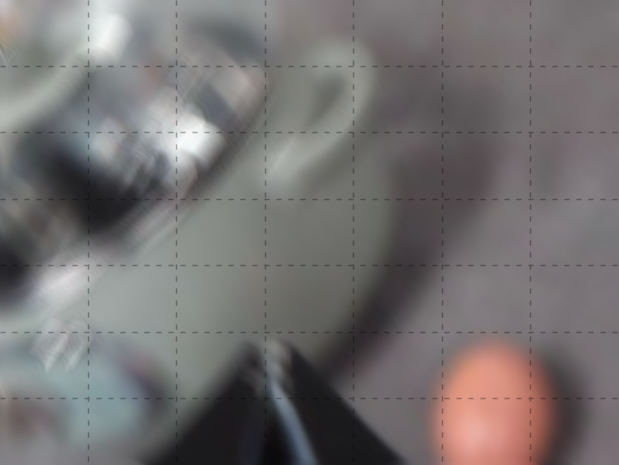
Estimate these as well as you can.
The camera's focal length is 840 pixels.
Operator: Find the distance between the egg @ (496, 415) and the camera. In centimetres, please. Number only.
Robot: 32.0
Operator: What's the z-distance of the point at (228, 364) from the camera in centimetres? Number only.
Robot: 36.4
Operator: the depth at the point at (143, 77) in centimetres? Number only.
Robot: 48.0
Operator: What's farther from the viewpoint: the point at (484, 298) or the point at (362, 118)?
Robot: point at (484, 298)
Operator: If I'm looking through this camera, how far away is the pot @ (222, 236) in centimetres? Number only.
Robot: 33.5
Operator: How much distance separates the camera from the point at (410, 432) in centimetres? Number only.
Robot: 37.4
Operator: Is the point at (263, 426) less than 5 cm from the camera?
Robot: nope
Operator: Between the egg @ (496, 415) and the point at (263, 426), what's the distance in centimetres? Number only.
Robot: 22.9
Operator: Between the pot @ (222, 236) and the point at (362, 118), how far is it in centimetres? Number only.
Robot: 7.3
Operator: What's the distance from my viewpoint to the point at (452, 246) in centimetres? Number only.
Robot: 42.9
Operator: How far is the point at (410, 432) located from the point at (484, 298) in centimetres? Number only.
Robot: 7.2
